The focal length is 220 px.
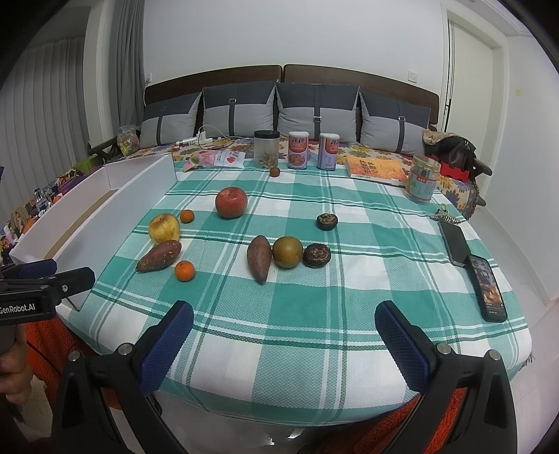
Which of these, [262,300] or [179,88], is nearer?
[262,300]

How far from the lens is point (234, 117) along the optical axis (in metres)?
1.30

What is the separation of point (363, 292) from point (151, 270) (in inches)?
13.70

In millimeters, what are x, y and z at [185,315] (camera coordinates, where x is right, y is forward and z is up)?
(-50, 98, -39)

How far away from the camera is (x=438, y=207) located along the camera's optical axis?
1.710 feet

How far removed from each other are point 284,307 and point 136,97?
2272 mm

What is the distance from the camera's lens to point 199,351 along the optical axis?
0.727 ft

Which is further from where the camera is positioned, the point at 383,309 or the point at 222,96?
the point at 222,96

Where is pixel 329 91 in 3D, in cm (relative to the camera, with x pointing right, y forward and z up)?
(32.4, 119.2, 102.2)

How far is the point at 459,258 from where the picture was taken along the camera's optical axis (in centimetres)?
34.2

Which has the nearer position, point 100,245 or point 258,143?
point 100,245

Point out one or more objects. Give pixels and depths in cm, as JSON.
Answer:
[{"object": "small brown fruit", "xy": [275, 171], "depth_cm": 61.2}, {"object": "book", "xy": [376, 170], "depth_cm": 63.9}]

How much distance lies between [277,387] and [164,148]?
1609 mm

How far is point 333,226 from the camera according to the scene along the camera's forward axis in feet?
1.36

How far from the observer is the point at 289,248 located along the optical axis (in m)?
0.32

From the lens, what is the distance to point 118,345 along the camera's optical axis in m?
0.21

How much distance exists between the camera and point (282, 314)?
271 millimetres

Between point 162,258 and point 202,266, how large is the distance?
6.9 centimetres
